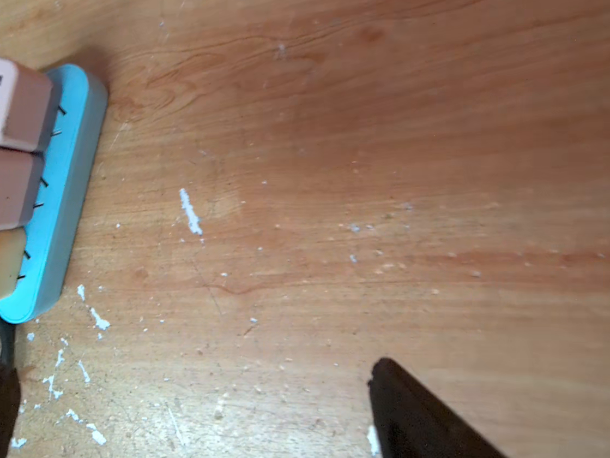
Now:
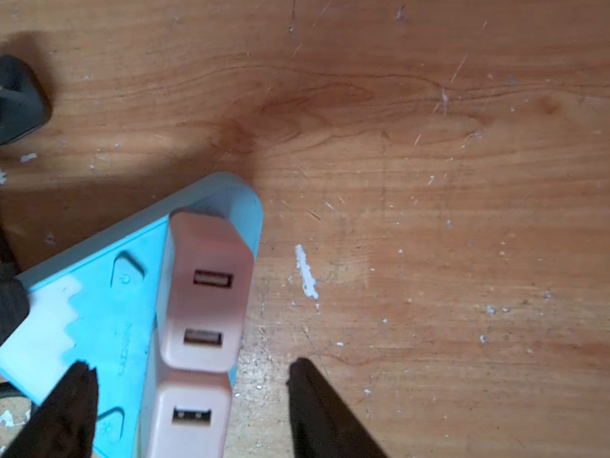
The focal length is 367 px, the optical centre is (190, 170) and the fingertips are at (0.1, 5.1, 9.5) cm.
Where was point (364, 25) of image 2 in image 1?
[213, 8]
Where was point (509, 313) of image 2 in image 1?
[374, 228]
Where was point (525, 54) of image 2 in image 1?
out of view
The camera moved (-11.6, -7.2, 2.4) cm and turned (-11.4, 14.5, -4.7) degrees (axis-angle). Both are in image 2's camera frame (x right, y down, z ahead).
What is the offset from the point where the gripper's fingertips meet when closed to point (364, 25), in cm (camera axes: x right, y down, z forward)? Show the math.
Match in image 1: (213, 8)
Lens distortion: small
Corrected for the turn = (213, 8) rotated by (11.4, -14.5, 4.7) degrees = (135, -93)
Disparity in x = 135 - 364 = -229 px
Pixels from centre = 135 - 190 = -55 px
Depth = (focal length · move right - pixels from centre · move ahead) / disparity = (367 · (-11.6) - (-55) · 2.4) / (-229) = (-4257.2 - (-132)) / (-229) = -4125.2 / (-229) = 18.0 cm
Right of the camera ≈ 8.6 cm
Down from the camera ≈ -6.6 cm
From the fingertips = (right, down, depth) - fingertips = (8.6, -6.6, 18.0) - (0.1, 5.1, 9.5) = (8.5, -11.7, 8.5) cm
Would closing now pinch that exact spot? no
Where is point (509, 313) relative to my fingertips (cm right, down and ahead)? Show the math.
Match in image 1: (374, 228)
Lens distortion: small
Corrected for the turn = (374, 228) rotated by (11.4, -14.5, 4.7) degrees = (265, 162)
Disparity in x = 265 - 509 = -244 px
Pixels from centre = 265 - 190 = 75 px
Depth = (focal length · move right - pixels from centre · move ahead) / disparity = (367 · (-11.6) - 75 · 2.4) / (-244) = (-4257.2 - 180) / (-244) = -4437.2 / (-244) = 18.2 cm
Right of the camera ≈ 15.9 cm
Down from the camera ≈ 6.6 cm
From the fingertips = (right, down, depth) - fingertips = (15.9, 6.6, 18.2) - (0.1, 5.1, 9.5) = (15.8, 1.5, 8.7) cm
Would closing now pinch that exact spot? no
